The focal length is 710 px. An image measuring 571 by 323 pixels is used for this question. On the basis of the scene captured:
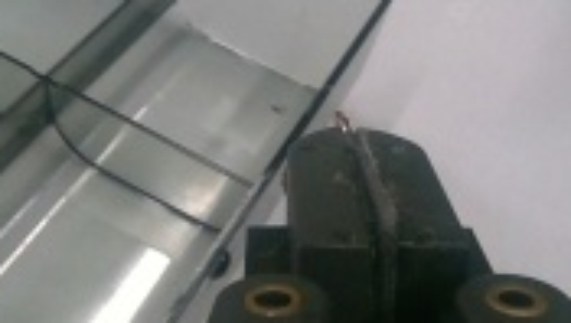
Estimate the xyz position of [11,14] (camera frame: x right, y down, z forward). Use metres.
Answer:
(-0.082, -0.044, 0.211)

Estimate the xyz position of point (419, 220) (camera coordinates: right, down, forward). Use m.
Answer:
(0.016, 0.007, 0.085)

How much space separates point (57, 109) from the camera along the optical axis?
17.8cm

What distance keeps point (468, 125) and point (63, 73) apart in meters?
0.121

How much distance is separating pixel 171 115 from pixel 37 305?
0.065 m

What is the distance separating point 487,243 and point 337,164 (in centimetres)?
10.8

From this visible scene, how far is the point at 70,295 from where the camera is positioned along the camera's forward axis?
0.160 metres

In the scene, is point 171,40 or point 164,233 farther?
point 171,40

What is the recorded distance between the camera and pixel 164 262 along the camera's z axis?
0.557 feet

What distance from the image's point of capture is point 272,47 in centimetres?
21.4

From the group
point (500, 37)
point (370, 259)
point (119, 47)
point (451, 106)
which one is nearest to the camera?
point (370, 259)

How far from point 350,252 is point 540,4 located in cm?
21.9

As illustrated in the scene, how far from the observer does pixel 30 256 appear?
0.164 metres

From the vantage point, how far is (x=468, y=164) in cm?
21.2

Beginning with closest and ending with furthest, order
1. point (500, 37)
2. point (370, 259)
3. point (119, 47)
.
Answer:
point (370, 259) < point (119, 47) < point (500, 37)

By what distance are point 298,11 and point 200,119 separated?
0.133 feet

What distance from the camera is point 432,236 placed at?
82 mm

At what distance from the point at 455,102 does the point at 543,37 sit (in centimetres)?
5.5

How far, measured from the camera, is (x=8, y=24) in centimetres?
20.8

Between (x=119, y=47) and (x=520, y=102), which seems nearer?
(x=119, y=47)

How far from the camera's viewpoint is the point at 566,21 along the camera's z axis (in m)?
0.266

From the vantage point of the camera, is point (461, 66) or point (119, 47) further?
point (461, 66)

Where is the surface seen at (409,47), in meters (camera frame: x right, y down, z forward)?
(0.042, -0.038, 0.240)
